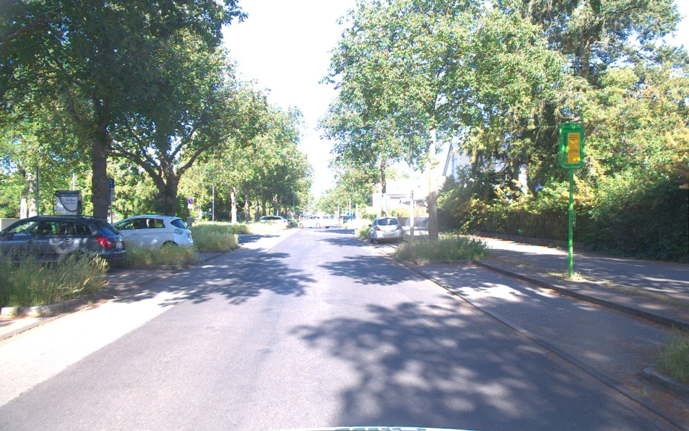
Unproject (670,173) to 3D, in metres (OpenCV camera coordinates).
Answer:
(8.44, -0.96, 15.24)

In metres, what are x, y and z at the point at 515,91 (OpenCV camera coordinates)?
(5.47, -3.78, 19.11)

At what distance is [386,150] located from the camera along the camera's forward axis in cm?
3921

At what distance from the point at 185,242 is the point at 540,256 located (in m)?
12.6

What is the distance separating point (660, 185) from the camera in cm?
1567

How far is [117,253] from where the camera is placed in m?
15.9

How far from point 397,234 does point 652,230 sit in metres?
16.9

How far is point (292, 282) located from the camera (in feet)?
43.6

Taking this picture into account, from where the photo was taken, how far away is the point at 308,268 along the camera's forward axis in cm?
1677

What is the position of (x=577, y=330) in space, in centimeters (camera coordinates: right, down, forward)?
(318, 158, 811)

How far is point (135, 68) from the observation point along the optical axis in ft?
47.9

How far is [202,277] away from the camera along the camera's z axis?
49.9ft

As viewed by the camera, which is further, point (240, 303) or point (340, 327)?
point (240, 303)

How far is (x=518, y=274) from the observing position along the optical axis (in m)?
14.5

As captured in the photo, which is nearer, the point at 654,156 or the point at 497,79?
the point at 654,156

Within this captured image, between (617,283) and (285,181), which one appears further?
(285,181)

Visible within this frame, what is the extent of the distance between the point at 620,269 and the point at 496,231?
18981mm

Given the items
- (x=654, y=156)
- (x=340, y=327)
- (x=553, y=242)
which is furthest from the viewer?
(x=553, y=242)

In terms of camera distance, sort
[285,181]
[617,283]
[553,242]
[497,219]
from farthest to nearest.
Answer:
1. [285,181]
2. [497,219]
3. [553,242]
4. [617,283]

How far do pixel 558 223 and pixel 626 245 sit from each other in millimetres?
6037

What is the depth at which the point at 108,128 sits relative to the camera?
1908 centimetres

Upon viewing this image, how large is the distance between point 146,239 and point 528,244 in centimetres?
1545

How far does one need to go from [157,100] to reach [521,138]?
772 inches
